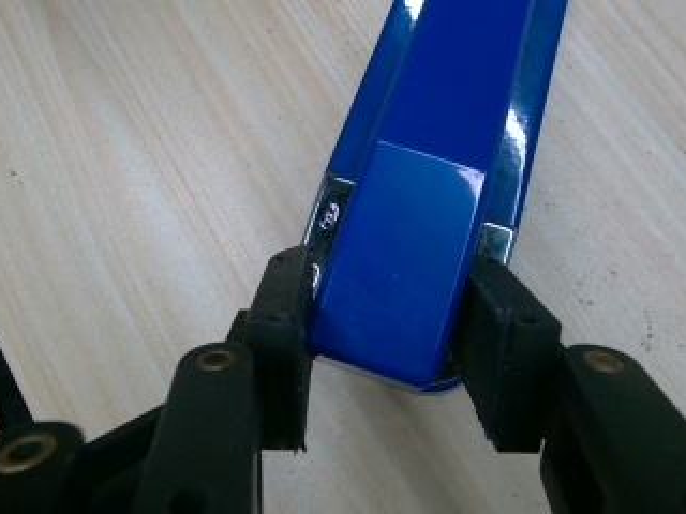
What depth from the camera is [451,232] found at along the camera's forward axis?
85 millimetres

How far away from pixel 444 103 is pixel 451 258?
0.099 ft

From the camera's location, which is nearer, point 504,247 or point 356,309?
point 356,309

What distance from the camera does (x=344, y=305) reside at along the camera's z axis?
0.085 metres

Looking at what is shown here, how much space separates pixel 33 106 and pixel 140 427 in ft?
0.478

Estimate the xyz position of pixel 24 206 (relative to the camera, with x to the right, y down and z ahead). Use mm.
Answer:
(-108, -17, 156)

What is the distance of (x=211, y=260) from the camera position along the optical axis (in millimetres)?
147

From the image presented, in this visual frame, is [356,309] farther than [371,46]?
No

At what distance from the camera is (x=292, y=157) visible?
5.84 inches

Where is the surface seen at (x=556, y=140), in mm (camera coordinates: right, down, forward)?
(64, -35, 140)

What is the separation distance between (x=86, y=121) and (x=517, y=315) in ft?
0.503

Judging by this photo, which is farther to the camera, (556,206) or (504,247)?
(556,206)

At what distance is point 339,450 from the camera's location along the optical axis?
5.34 inches

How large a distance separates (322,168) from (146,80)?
0.069 meters

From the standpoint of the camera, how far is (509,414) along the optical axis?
74 mm

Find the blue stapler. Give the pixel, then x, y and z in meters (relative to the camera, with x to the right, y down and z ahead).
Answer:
[434,202], at (0.017, -0.010, 0.086)

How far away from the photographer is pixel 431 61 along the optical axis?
9.2 cm

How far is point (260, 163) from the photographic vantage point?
149mm
